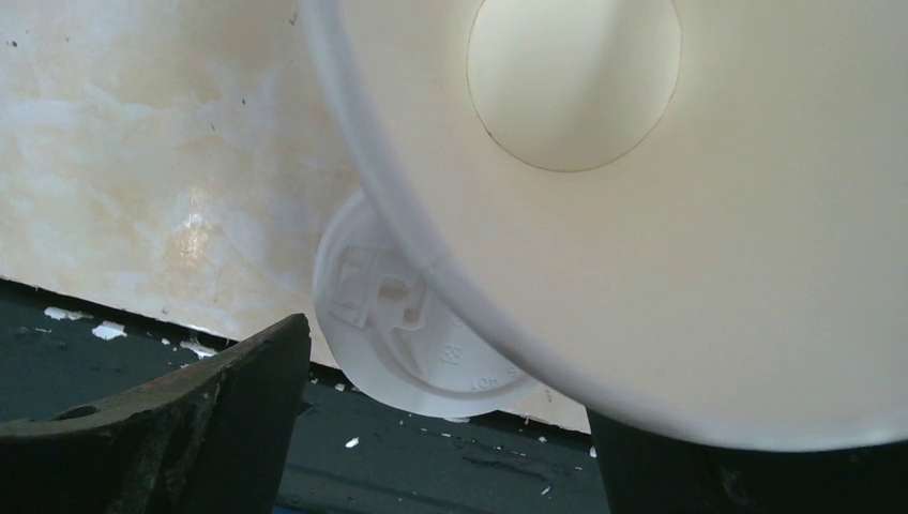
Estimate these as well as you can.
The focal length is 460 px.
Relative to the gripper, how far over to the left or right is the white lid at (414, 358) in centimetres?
Left by 1.0 centimetres
